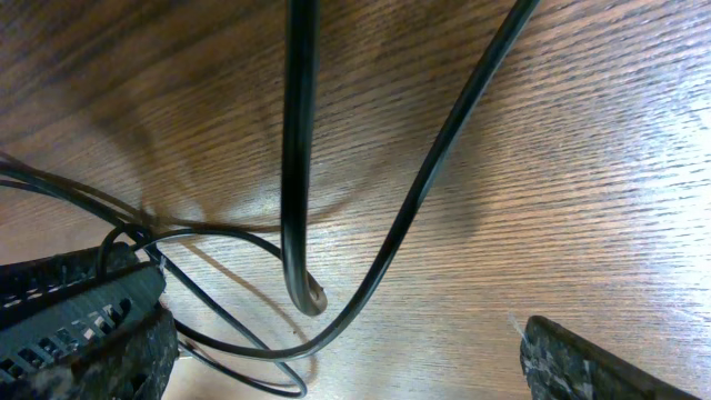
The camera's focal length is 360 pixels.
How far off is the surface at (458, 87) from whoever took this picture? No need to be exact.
approximately 9 centimeters
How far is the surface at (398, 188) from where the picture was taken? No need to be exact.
approximately 11 centimeters
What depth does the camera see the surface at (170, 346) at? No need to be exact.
approximately 9 centimeters
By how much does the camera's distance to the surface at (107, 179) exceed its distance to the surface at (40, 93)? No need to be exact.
approximately 2 centimeters
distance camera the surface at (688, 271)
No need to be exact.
approximately 10 centimeters
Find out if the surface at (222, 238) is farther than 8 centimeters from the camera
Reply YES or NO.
YES
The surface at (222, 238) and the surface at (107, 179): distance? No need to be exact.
approximately 6 centimeters
